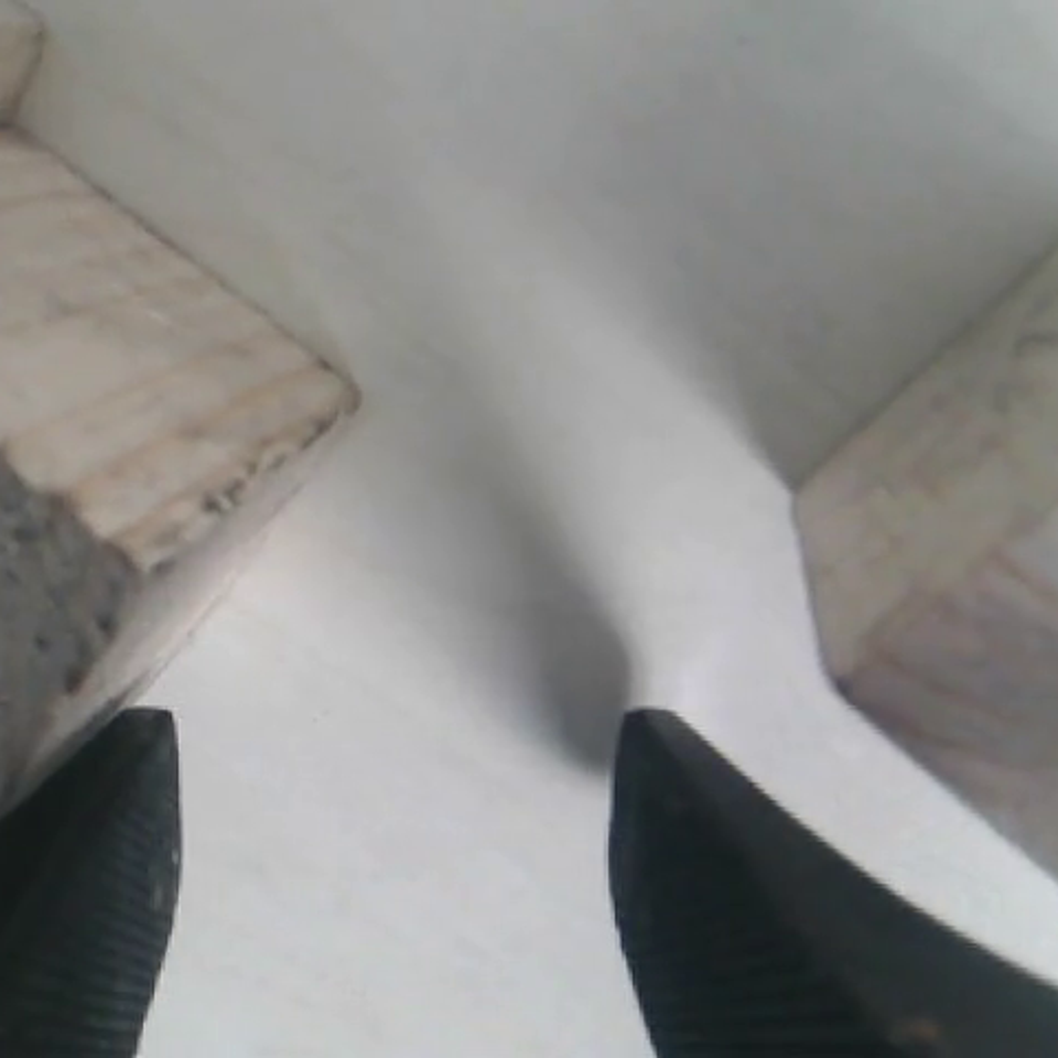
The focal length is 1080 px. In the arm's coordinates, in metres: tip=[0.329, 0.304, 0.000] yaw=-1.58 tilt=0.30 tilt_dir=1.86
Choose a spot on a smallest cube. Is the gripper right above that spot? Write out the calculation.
Smallest cube: at (981, 554)
Spot straight below the gripper: (423, 691)
Gap right in the picture ≈ 0.047 m
Gap up in the picture ≈ 0.046 m
Picture right, in the arm's axes = (cos(yaw), sin(yaw)) = (cos(-1.58), sin(-1.58)) = (-0.009, -1.000)
Picture up, in the arm's axes = (-sin(yaw), cos(yaw)) = (1.000, -0.009)
Move = gap right * picture right + gap up * picture up = 0.047 * (-0.009, -1.000) + 0.046 * (1.000, -0.009) = (0.046, -0.047) m
Target = tip + move = (0.329, 0.304) + (0.046, -0.047) = (0.375, 0.257) m
Length of the move = sqrt(0.046^2 + (-0.047)^2) = 0.066 m
Lined up (within 0.02 m)? 0.066 >= 0.02, so no
